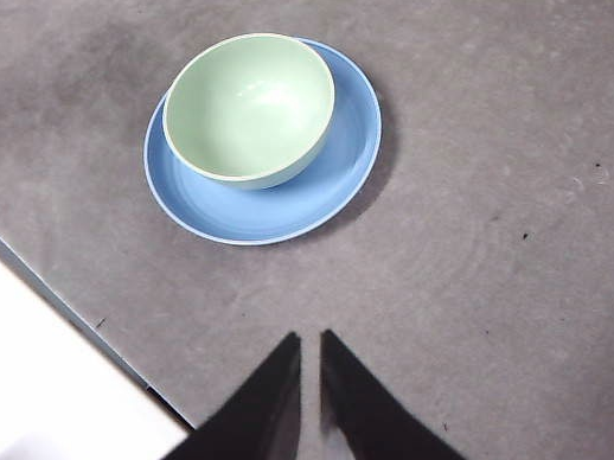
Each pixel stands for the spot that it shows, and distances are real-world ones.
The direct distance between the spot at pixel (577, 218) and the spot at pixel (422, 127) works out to 0.138 m.
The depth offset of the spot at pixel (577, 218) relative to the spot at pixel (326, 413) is 0.284 m.
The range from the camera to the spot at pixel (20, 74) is 0.545 m.
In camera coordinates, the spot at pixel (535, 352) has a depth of 0.362 m.
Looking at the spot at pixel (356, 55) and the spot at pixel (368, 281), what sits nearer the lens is the spot at pixel (368, 281).
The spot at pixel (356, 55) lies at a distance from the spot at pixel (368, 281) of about 0.216 m.
